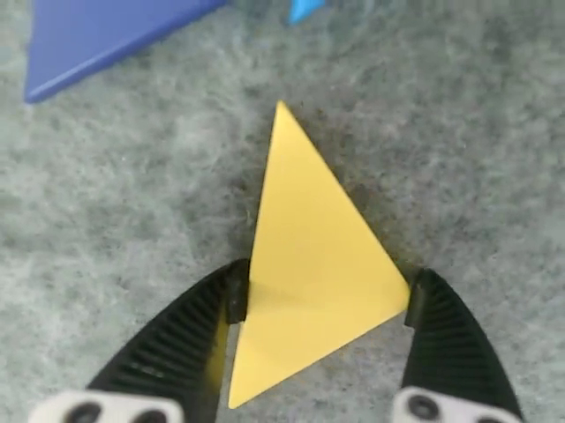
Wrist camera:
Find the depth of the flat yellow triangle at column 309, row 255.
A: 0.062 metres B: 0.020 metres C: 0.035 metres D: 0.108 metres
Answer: D: 0.108 metres
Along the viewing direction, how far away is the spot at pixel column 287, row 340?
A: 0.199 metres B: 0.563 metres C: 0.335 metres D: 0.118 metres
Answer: D: 0.118 metres
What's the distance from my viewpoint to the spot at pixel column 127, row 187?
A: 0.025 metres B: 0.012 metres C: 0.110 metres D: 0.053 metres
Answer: C: 0.110 metres
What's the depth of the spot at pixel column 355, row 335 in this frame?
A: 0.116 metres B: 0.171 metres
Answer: A: 0.116 metres
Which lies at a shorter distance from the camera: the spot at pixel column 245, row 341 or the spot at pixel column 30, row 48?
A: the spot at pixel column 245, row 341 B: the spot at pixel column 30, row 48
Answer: B: the spot at pixel column 30, row 48
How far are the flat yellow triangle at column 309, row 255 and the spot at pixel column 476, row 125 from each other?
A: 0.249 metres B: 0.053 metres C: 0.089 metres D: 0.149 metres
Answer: B: 0.053 metres
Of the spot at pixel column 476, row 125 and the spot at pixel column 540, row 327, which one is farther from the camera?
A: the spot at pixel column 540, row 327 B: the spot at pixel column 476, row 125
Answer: A: the spot at pixel column 540, row 327
